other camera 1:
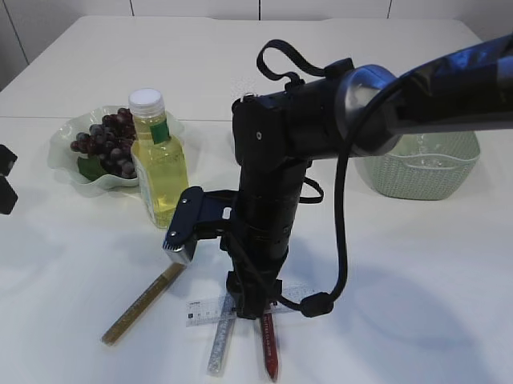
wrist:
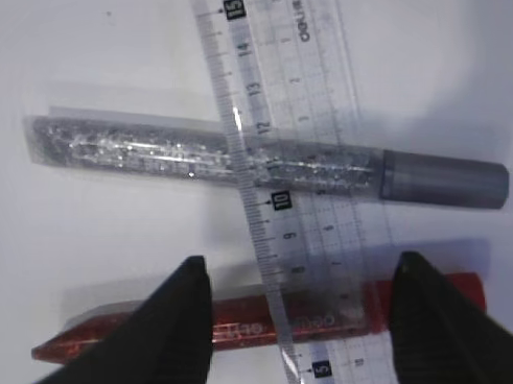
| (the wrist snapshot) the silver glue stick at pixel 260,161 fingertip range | 31 mm. |
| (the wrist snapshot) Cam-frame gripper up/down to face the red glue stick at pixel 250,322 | Down. |
